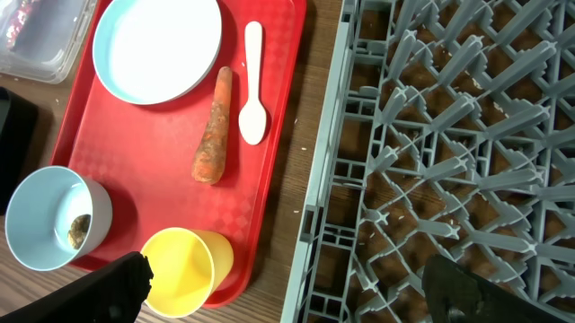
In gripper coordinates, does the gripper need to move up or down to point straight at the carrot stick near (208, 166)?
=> Down.
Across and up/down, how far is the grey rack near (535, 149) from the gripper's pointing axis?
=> Right by 249 mm; down by 38 mm.
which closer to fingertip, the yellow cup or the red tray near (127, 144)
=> The yellow cup.
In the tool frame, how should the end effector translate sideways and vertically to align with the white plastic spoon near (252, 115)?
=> Left by 40 mm; down by 25 mm.
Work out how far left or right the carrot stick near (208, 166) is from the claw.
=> Left by 85 mm.
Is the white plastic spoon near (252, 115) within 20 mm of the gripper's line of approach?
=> No.
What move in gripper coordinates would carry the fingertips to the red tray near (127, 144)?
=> Left by 210 mm; down by 68 mm; forward by 285 mm.
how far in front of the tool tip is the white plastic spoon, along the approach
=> 270 mm.
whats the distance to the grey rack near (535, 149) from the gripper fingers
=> 320 mm.
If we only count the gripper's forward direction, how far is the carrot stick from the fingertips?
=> 216 mm.
